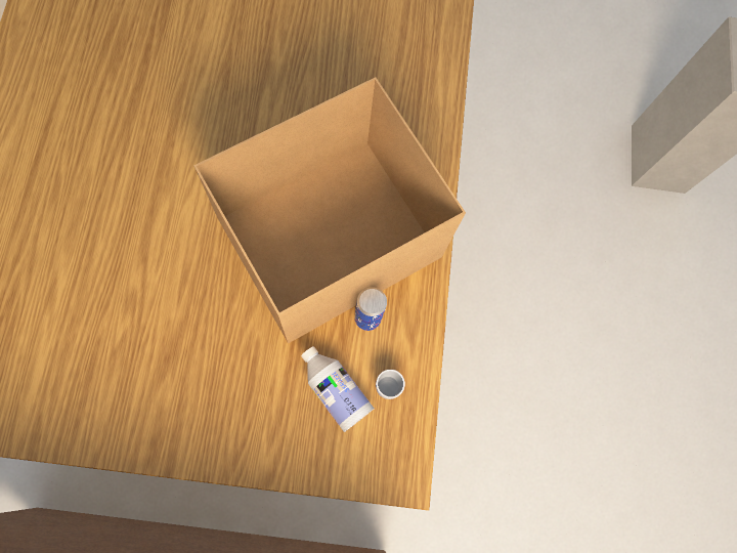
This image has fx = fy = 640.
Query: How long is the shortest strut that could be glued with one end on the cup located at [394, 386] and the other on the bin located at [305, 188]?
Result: 14cm
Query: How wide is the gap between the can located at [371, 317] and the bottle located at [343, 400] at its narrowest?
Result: 8cm
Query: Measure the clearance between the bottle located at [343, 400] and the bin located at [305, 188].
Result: 4cm
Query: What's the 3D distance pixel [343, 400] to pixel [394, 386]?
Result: 12cm
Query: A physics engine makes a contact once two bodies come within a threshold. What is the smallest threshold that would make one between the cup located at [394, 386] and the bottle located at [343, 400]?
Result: 2cm
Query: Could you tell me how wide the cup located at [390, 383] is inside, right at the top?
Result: 5cm
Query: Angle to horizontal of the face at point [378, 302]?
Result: 1°
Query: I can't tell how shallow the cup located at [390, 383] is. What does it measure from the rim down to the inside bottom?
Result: 5cm
